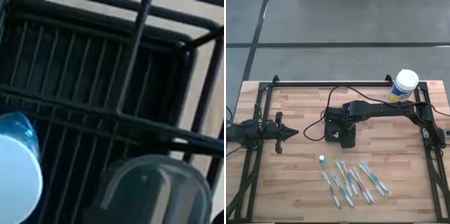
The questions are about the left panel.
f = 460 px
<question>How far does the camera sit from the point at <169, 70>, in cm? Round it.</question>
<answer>Approximately 22 centimetres.</answer>
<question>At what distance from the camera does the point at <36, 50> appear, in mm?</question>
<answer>Approximately 203 millimetres.</answer>
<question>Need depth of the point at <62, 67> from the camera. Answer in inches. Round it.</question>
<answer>Approximately 8 inches.</answer>
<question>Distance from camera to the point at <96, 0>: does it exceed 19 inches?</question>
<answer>No.</answer>
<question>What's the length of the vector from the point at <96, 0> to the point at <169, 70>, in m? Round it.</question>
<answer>Approximately 0.05 metres.</answer>
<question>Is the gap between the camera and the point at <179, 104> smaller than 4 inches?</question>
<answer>No.</answer>
